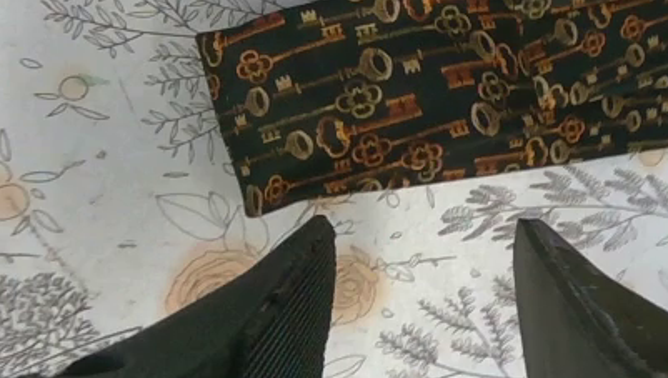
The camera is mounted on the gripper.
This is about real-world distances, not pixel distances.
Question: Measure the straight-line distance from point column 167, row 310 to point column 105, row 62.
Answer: 8.7 cm.

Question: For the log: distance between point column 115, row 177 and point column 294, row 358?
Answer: 15.9 cm.

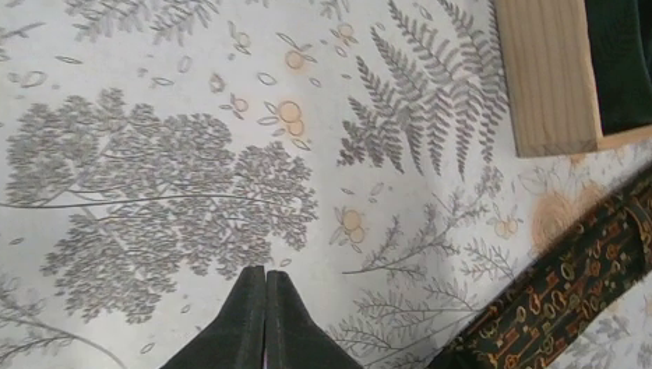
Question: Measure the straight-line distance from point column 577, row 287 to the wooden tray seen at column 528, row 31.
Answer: 15.3 cm.

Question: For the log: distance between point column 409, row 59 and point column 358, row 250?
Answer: 10.3 cm.

